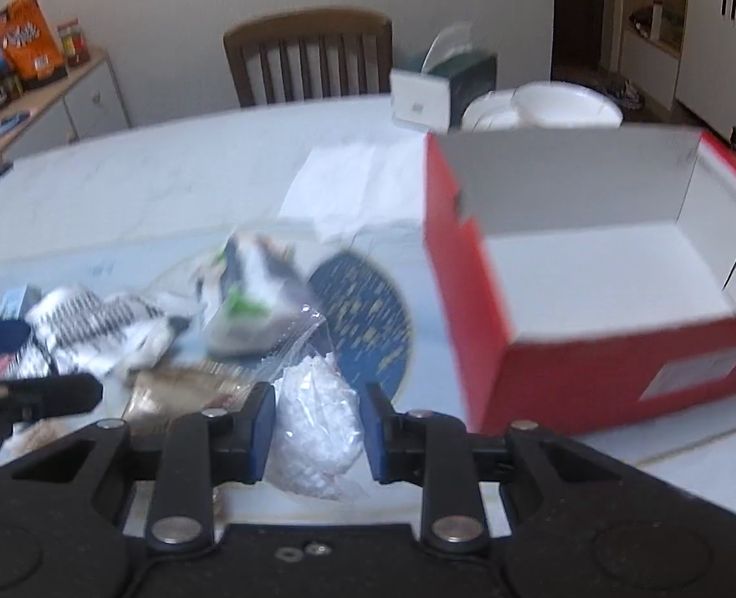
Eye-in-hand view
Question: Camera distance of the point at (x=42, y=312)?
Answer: About 19.2 cm.

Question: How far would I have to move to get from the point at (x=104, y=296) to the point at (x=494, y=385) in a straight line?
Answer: About 36.0 cm.

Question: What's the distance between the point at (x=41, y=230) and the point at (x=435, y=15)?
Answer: About 111.6 cm.

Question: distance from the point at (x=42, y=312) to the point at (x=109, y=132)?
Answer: About 118.0 cm.

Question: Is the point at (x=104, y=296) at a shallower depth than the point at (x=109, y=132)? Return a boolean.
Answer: True

